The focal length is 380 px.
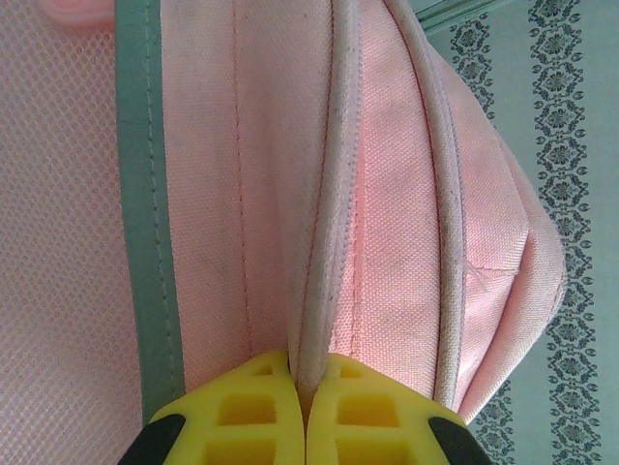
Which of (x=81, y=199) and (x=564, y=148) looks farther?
(x=564, y=148)

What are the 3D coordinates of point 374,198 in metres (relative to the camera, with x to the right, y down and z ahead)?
(0.019, -0.009, 0.103)

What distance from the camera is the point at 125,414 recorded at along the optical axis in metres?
0.094

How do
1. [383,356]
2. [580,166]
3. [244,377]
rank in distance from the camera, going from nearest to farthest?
[244,377], [383,356], [580,166]

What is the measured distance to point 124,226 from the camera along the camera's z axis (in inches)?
3.36

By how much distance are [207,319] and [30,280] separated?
4.4cm

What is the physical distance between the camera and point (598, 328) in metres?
0.612

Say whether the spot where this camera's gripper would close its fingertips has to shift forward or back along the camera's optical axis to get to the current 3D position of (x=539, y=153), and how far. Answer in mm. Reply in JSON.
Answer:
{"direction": "forward", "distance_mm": 562}

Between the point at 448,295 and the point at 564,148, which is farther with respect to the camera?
the point at 564,148

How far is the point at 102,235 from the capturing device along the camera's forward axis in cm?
9.1

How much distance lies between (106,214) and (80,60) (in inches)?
1.40

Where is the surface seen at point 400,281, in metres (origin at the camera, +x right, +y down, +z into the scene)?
(0.027, 0.014, 0.106)

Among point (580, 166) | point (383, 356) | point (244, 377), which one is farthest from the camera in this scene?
point (580, 166)

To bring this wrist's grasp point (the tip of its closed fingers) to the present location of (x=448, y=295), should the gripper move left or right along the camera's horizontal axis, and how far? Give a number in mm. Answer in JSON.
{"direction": "right", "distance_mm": 39}

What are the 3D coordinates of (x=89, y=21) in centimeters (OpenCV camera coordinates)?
(-4.8, -4.7, 8.4)

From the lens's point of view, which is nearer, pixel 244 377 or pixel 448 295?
pixel 244 377

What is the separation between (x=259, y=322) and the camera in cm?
9.5

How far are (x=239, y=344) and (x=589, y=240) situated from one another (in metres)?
0.706

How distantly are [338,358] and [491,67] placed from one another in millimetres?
775

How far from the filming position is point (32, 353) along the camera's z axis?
92mm

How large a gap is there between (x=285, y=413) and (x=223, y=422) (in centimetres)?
1.1

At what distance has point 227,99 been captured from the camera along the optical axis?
94 mm

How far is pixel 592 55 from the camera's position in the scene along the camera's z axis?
1.953 ft

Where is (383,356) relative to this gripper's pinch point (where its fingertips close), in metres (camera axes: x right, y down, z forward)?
(0.020, -0.001, 0.012)

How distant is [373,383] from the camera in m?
0.075

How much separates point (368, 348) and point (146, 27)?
0.095m

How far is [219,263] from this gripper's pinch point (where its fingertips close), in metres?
0.036
